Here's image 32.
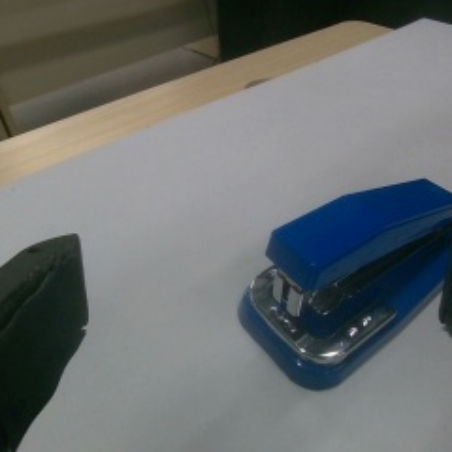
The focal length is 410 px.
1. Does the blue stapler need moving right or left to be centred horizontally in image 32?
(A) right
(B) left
(B)
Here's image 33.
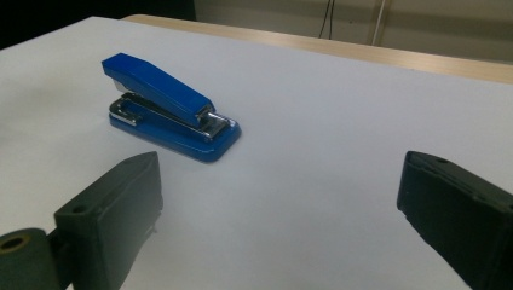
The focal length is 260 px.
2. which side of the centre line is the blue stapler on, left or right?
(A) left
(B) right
(A)
